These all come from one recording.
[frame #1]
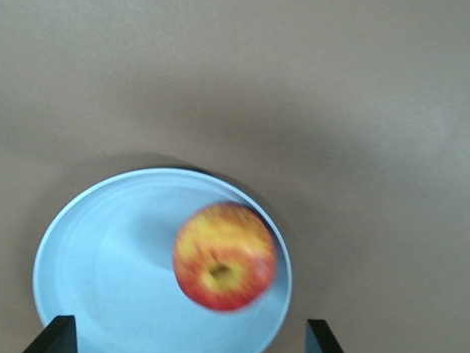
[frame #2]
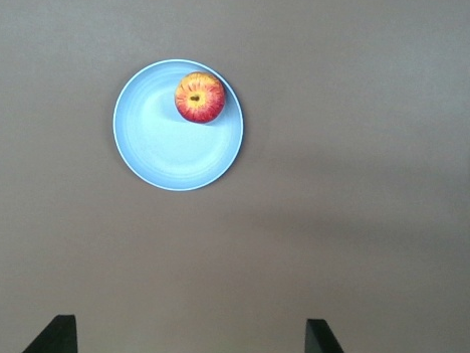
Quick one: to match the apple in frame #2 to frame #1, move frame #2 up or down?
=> down
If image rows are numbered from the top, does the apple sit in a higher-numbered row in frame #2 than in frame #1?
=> no
